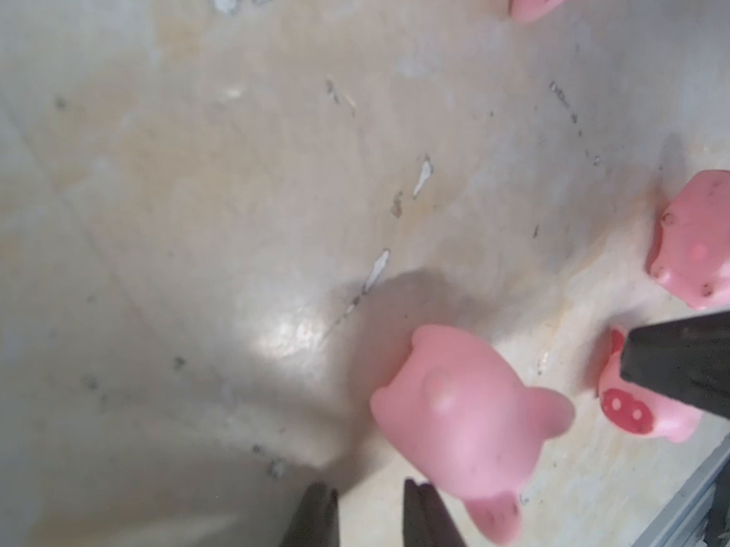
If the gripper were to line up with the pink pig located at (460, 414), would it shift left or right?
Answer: right
